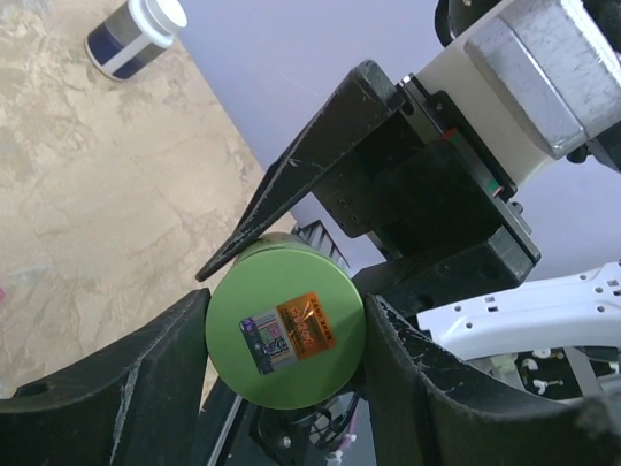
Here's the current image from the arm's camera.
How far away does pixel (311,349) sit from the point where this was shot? Pixel (311,349) sits about 5.4 in away.
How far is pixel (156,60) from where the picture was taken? Somewhere near 20.0 in.
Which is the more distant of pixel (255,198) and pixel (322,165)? Pixel (255,198), it's more distant.
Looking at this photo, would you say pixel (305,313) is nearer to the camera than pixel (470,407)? Nope.
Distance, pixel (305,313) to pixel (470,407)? Approximately 3.1 in.
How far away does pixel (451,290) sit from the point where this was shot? Somewhere near 7.1 in.
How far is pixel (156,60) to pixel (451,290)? Just about 18.0 in.
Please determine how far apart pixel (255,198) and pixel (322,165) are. The distance is about 2.0 in.
